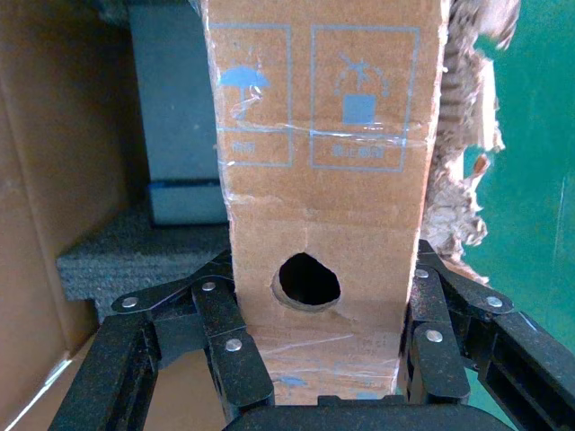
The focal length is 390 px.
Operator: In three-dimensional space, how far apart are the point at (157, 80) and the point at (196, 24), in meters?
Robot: 0.059 meters.
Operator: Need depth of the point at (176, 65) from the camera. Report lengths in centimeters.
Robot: 35.0 centimeters.
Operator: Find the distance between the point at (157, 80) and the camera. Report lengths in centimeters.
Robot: 35.4 centimeters.
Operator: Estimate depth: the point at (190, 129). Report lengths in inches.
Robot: 14.4 inches.
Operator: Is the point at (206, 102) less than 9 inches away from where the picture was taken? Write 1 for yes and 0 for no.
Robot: 0
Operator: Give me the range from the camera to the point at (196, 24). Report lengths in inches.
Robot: 13.4 inches.
